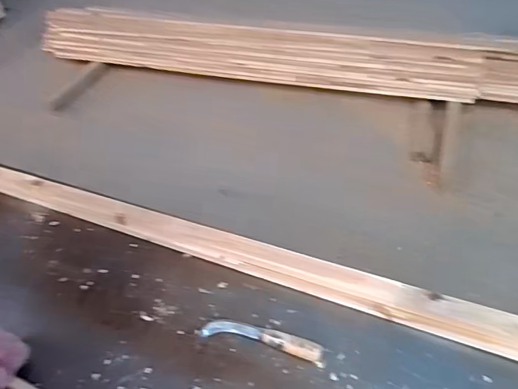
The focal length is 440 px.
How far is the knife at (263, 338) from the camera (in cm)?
65.9
